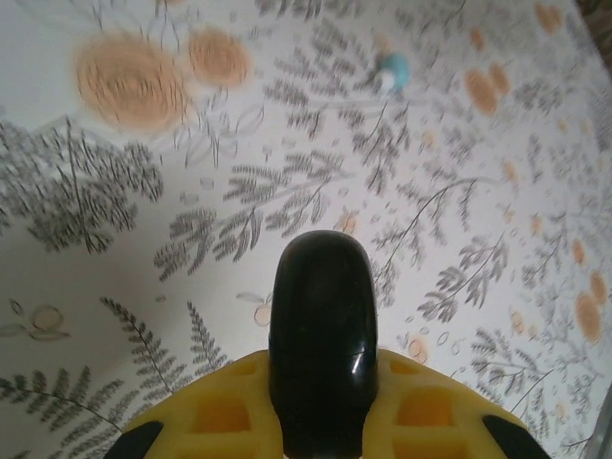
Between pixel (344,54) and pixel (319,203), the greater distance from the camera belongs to pixel (344,54).
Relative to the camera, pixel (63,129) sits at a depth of 135 millimeters.
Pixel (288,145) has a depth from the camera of 187 millimeters.
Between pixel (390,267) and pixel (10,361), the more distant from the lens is pixel (390,267).
